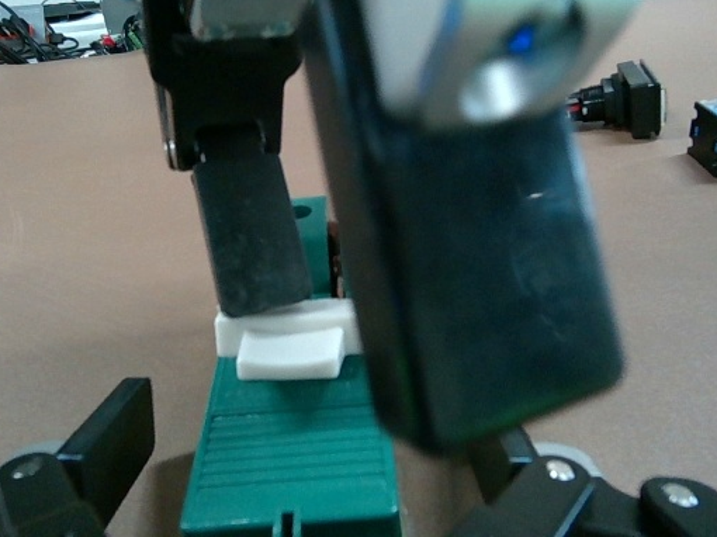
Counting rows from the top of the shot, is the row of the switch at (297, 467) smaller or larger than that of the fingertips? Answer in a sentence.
The row number is larger for the switch at (297, 467).
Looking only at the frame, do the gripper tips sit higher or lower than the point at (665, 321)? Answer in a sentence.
The gripper tips are lower in the frame.
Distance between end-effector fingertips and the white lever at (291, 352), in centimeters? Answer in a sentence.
Right now, the white lever at (291, 352) is 4.5 cm from the gripper tips.
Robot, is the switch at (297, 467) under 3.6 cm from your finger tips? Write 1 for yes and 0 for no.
0
